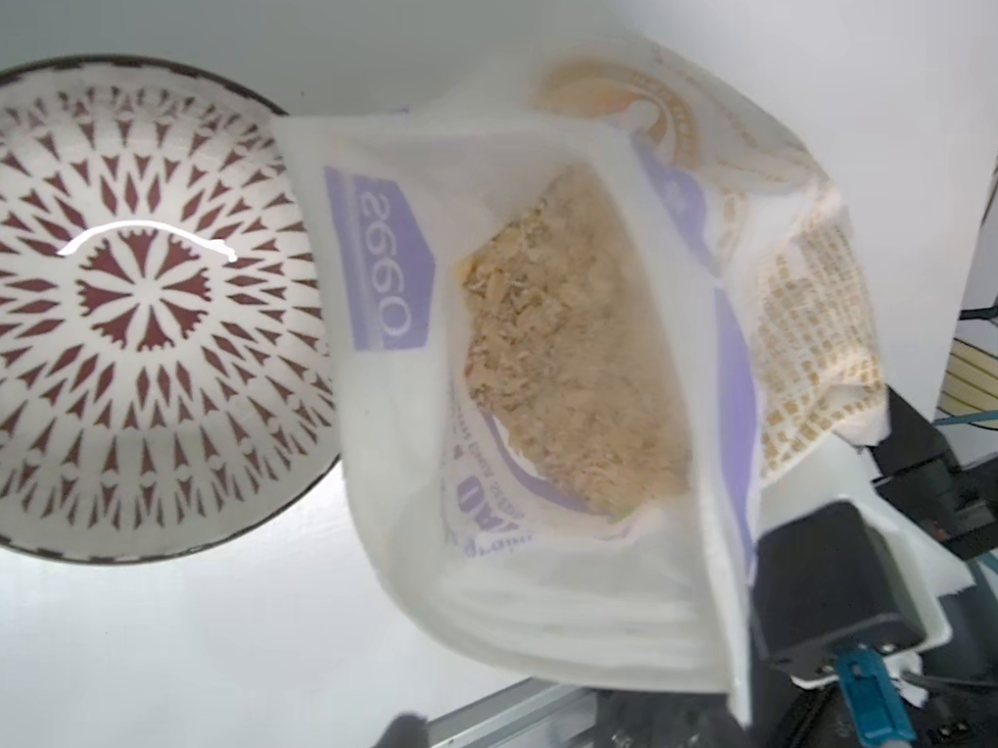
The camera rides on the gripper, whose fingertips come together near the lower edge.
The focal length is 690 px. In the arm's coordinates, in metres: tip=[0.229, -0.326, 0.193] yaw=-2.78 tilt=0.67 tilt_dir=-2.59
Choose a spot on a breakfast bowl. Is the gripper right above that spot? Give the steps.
Breakfast bowl: pixel (78, 303)
Going straight down, the gripper lands at: (246, 379)
Offset right in the image ≈ -0.038 m
Offset up in the image ≈ 0.027 m
Image right, in the arm's axes = (cos(yaw), sin(yaw)) = (cos(-2.78), sin(-2.78)) = (-0.935, -0.354)
Image up, in the arm's axes = (-sin(yaw), cos(yaw)) = (0.354, -0.935)
Move = offset right × image right + offset up × image up = -0.038 × (-0.935, -0.354) + 0.027 × (0.354, -0.935) = (0.045, -0.012) m
Target = tip + move = (0.229, -0.326) + (0.045, -0.012) = (0.274, -0.338) m
Length of the move = √(0.045² + (-0.012)²) = 0.047 m
Lined up (within 0.02 m)? 0.047 ≥ 0.02, so no
